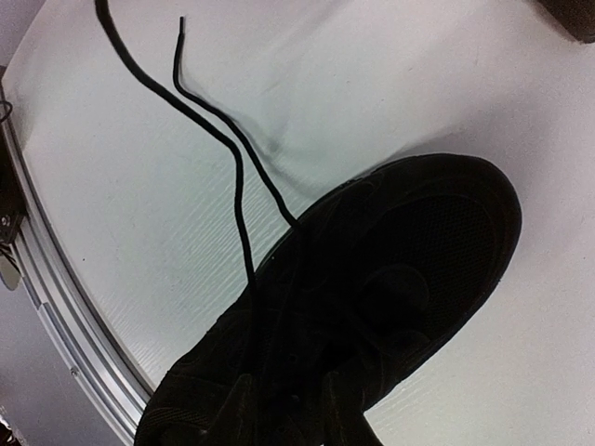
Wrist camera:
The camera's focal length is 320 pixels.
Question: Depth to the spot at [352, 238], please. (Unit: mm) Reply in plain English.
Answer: From the lens, the spot at [352, 238] is about 137 mm away.

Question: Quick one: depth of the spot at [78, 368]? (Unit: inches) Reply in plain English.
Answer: The z-distance from the camera to the spot at [78, 368] is 10.7 in.

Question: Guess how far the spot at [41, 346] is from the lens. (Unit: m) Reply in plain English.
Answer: The spot at [41, 346] appears at a camera distance of 0.298 m.

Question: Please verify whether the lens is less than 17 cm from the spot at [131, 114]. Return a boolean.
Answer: False

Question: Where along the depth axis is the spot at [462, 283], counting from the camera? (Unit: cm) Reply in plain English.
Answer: The spot at [462, 283] has a depth from the camera of 11.9 cm.

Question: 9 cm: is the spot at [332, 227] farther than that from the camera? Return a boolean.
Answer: True

